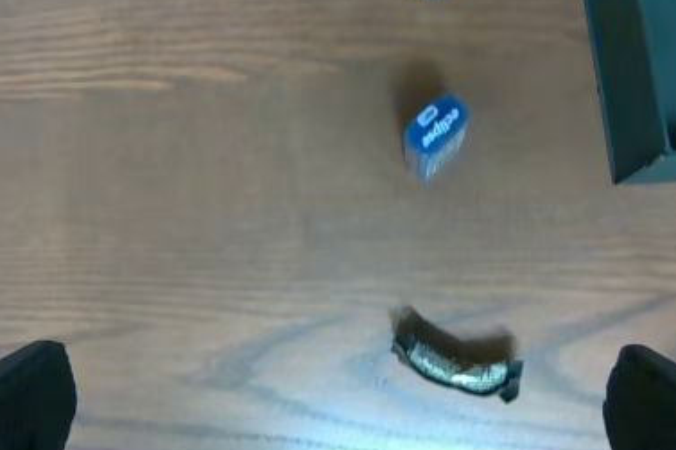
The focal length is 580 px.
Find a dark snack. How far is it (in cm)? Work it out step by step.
Pixel: (476, 366)
Endpoints: (394, 339), (521, 373)
Apparent size = sqrt((521 - 394)**2 + (373 - 339)**2) = 131 px
Real size ~ 7.9 cm
Distance = focal length * real size / apparent size = 580 * 7.9 / 131 = 35.0 cm
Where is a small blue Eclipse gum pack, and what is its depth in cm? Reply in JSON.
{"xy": [434, 133], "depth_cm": 34.0}
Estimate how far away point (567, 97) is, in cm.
41.4
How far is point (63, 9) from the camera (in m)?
0.487
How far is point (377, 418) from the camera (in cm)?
38.2
